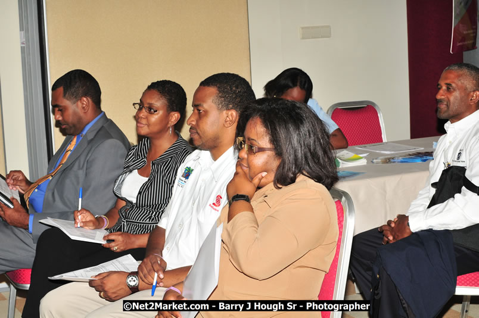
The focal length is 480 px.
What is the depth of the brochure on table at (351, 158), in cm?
304.1
